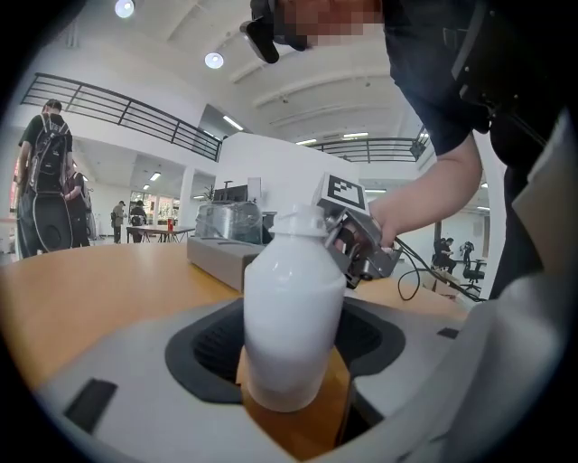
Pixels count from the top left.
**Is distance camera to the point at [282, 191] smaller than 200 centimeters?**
No

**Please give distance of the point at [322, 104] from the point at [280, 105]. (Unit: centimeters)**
It's about 226.8 centimeters.

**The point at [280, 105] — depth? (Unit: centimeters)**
It's roughly 589.1 centimeters from the lens.

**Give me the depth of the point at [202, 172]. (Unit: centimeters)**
Roughly 454.1 centimeters.

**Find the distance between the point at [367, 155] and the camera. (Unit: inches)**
About 173.3 inches from the camera.

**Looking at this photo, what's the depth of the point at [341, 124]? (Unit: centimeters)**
I'd say 669.2 centimeters.

